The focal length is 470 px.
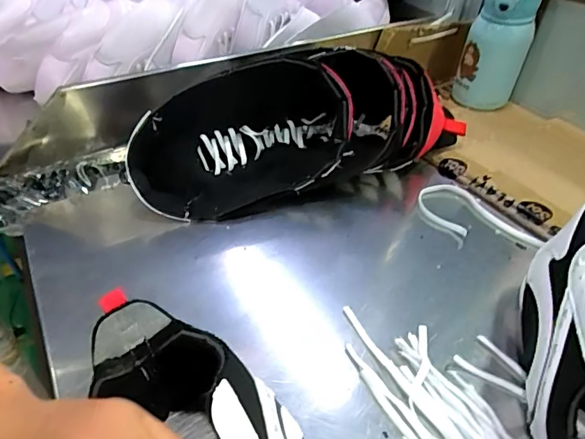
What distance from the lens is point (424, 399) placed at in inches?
13.96

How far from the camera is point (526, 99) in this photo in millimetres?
743

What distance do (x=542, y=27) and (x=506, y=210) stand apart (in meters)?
0.300

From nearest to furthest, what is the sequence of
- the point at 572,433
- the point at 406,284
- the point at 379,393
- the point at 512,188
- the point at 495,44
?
the point at 572,433 < the point at 379,393 < the point at 406,284 < the point at 512,188 < the point at 495,44

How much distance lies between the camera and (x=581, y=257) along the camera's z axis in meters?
0.378

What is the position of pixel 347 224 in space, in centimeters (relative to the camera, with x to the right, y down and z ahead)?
(6.0, 0.7, 53.9)

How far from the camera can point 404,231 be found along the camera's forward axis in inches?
20.68

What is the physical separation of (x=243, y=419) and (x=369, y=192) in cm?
40.1

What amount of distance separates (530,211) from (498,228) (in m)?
0.042

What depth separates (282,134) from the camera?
618mm

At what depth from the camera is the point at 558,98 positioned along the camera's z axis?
0.720 meters

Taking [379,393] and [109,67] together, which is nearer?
[379,393]

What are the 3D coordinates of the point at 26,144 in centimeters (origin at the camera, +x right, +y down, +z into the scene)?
(-32.0, -9.0, 53.8)

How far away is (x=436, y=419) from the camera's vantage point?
34.3 cm

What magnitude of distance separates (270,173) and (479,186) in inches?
9.76

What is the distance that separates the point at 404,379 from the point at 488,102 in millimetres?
531

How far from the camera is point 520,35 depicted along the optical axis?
2.273ft

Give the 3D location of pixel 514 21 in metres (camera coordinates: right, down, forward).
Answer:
(0.291, -0.259, 0.678)

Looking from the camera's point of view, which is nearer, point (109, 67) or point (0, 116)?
point (109, 67)

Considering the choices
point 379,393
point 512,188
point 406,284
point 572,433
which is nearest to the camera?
point 572,433

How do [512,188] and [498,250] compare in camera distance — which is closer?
[498,250]

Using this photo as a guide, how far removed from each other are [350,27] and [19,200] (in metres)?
0.509

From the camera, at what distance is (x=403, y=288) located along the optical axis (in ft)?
1.633
